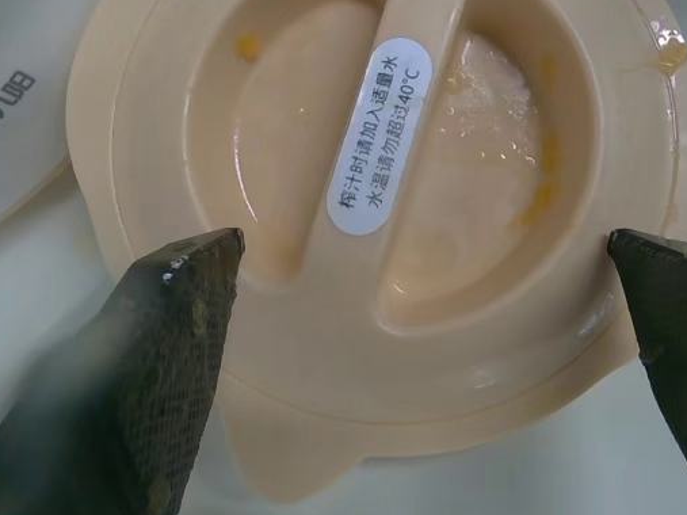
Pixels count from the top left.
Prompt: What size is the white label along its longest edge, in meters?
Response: 0.040

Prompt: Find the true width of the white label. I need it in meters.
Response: 0.013

